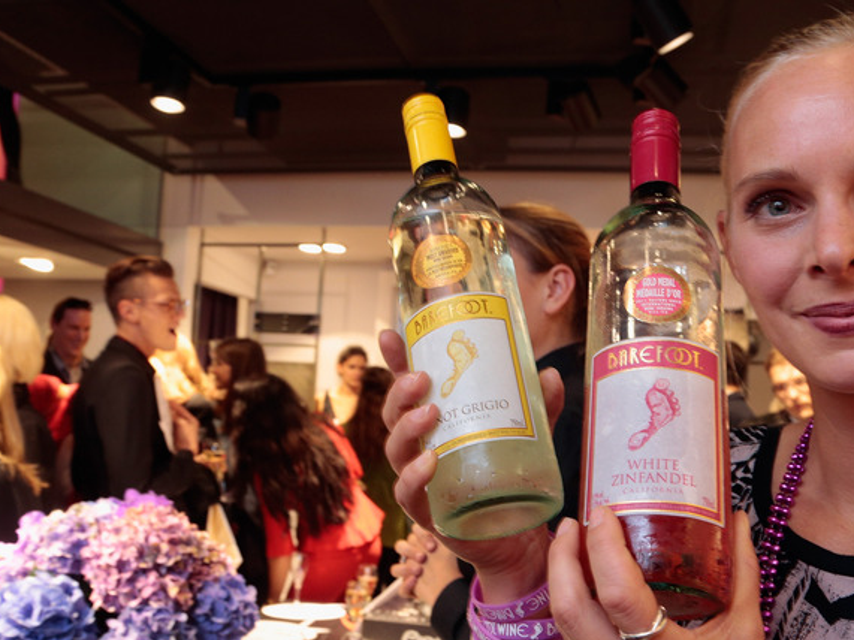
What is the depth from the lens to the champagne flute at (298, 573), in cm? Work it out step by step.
Edges: (298, 551), (298, 602)
Physical span parallel to the image plane ≈ 18.2 cm
Span in the image = 602 - 551 = 51 px
Focal length ≈ 800 px
Depth = focal length · physical span / span in the image = 800 · 18.2 / 51 = 285.5 cm
